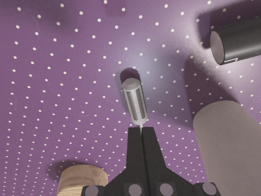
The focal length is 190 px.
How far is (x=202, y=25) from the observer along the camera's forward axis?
0.462ft

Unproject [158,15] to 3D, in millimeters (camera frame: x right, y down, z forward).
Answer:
(19, -58, 134)

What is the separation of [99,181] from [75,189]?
0.030m

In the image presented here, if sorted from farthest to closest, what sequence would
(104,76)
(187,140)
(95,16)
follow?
1. (187,140)
2. (104,76)
3. (95,16)

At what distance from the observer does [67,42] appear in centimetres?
14.2

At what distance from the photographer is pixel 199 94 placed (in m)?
0.183

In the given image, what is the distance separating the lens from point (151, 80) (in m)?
0.169

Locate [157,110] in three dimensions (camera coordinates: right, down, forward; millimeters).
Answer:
(27, 12, 193)

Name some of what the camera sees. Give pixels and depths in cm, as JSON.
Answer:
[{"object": "battery", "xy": [243, 39], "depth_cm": 12.4}, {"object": "screwdriver", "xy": [135, 101], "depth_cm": 16.3}, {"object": "cylinder", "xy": [78, 180], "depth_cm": 22.9}, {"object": "cup", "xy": [236, 154], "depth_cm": 14.4}]

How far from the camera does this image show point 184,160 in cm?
25.4

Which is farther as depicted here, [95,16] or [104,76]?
[104,76]

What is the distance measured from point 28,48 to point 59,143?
0.117 m

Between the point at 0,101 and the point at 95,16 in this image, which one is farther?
the point at 0,101

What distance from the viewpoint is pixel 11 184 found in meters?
0.270

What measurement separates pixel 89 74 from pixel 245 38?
115 mm

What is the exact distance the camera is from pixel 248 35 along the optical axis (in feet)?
0.405

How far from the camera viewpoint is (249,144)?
146 mm
